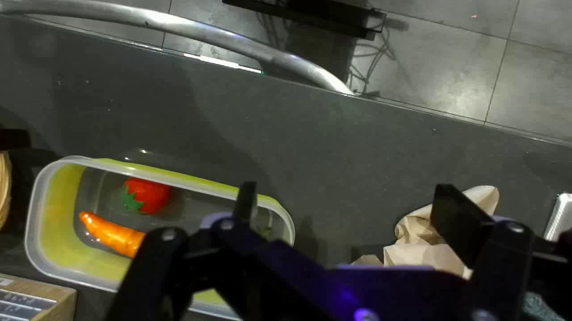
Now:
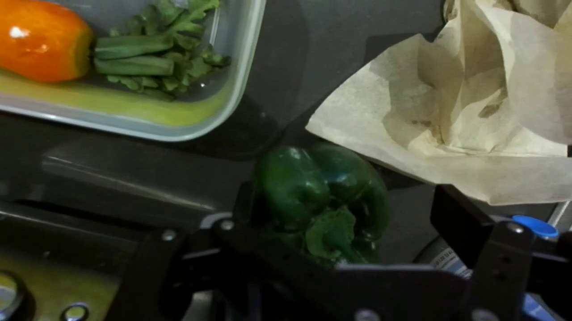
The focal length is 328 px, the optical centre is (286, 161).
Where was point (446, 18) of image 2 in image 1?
[397, 236]
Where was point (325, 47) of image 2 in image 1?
[327, 252]
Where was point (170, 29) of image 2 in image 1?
hidden
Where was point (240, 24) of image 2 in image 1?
hidden
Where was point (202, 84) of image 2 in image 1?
hidden
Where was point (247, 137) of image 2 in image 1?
hidden
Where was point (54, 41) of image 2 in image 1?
hidden
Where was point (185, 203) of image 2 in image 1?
out of view
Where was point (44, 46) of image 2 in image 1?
hidden
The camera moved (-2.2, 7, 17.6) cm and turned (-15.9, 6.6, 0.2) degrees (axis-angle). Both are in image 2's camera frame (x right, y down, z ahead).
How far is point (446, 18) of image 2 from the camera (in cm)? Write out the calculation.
Same point in image 1: (397, 236)
Lens distortion: small
Corrected for the turn = (397, 236) rotated by (15.9, -6.6, -0.2) degrees = (354, 142)
Shift in y = 142 - 18 = 124 px
Pixels from centre = 142 - 161 = -19 px
Depth = (focal length × move down - pixels from centre × move ahead) / shift = (328 × 7 - (-19) × 17.6) / 124 = (2296 - (-334.4)) / 124 = 2630.4 / 124 = 21.2 cm
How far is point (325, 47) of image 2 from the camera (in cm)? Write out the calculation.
Same point in image 1: (327, 252)
Lens distortion: small
Corrected for the turn = (327, 252) rotated by (15.9, -6.6, -0.2) degrees = (288, 158)
Shift in y = 158 - 47 = 111 px
Pixels from centre = 158 - 161 = -3 px
Depth = (focal length × move down - pixels from centre × move ahead) / shift = (328 × 7 - (-3) × 17.6) / 111 = (2296 - (-52.8)) / 111 = 2348.8 / 111 = 21.2 cm
